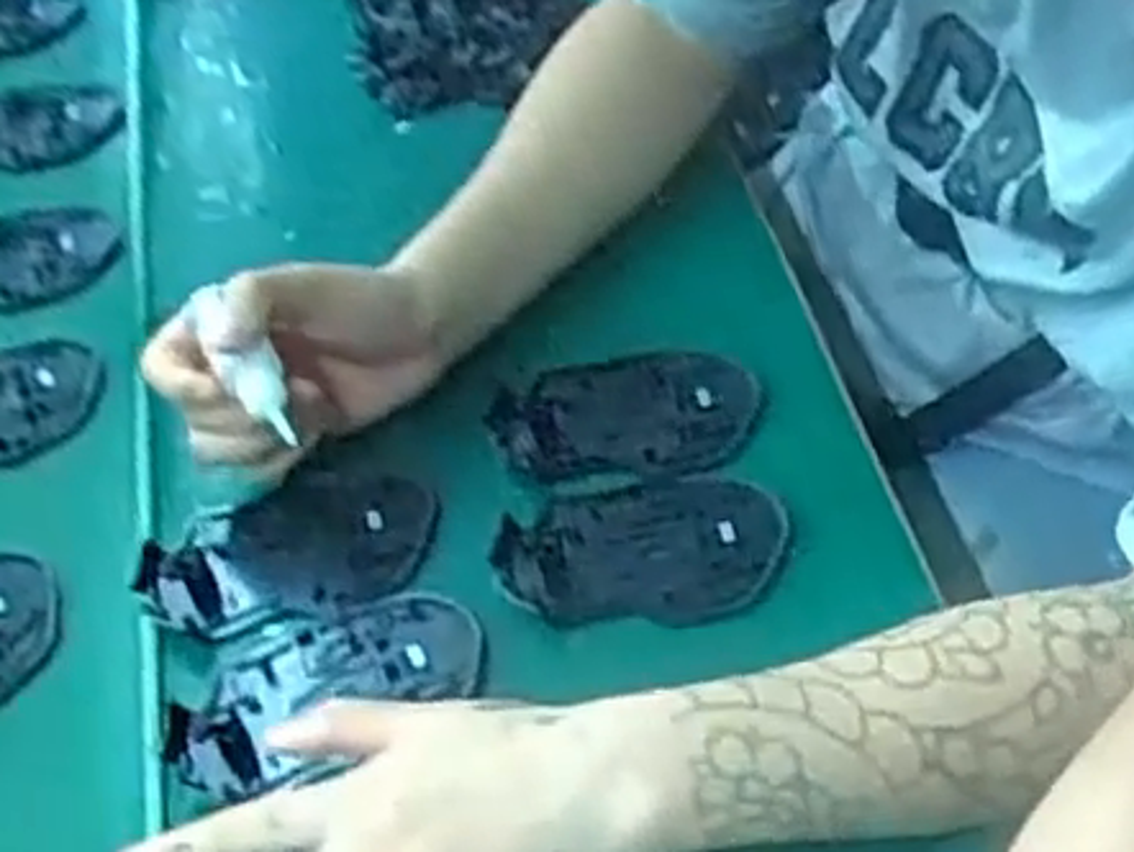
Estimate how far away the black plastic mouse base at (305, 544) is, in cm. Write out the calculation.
Edges: (131, 588), (440, 506)
True size ~ 13.1 cm
Size in the image = sqrt((440 - 131)**2 + (588 - 506)**2) = 320 px
Focal length ~ 1590 px
Distance from the camera = focal length * true size / size in the image = 1590 * 13.1 / 320 = 65.1 cm
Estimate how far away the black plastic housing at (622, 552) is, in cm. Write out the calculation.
Edges: (495, 575), (790, 537)
True size ~ 12.1 cm
Size in the image = sqrt((790 - 495)**2 + (575 - 537)**2) = 297 px
Distance from the camera = focal length * true size / size in the image = 1590 * 12.1 / 297 = 64.8 cm
